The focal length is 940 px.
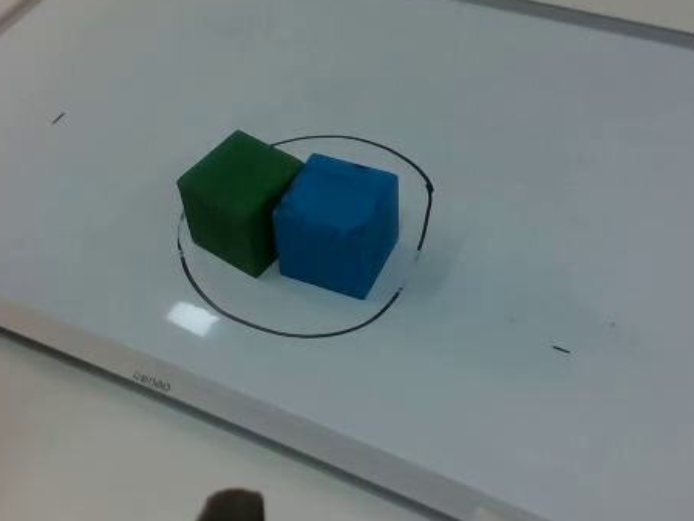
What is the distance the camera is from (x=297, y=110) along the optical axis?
2.040 feet

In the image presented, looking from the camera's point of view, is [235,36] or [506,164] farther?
[235,36]

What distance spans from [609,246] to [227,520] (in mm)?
452

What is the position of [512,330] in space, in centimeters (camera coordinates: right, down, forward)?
(8.5, 3.6, 49.0)

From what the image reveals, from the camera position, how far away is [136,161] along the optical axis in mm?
595

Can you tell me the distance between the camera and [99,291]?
52.2 centimetres

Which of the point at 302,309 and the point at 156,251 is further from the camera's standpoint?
the point at 156,251

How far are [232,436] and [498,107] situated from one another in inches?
11.23

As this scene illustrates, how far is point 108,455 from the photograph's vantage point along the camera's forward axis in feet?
1.486

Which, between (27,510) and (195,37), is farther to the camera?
(195,37)

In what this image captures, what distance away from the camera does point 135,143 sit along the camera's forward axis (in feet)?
1.994

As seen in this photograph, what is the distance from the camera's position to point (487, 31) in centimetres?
66.9

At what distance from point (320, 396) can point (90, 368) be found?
0.124 metres

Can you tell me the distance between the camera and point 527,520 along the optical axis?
0.416 m

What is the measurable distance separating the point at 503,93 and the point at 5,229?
0.324 meters

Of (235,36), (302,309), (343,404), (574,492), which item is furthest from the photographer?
(235,36)

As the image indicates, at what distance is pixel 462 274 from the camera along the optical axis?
0.518 meters

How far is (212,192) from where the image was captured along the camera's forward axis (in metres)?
0.498

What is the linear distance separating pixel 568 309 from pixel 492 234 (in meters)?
0.066

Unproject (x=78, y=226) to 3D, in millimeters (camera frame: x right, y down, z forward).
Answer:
(-160, -20, 558)

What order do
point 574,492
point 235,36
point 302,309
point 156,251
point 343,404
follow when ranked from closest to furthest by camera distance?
point 574,492 → point 343,404 → point 302,309 → point 156,251 → point 235,36

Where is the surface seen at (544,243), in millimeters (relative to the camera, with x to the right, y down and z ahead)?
(110, -9, 531)

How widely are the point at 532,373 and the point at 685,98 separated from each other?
24.2 centimetres
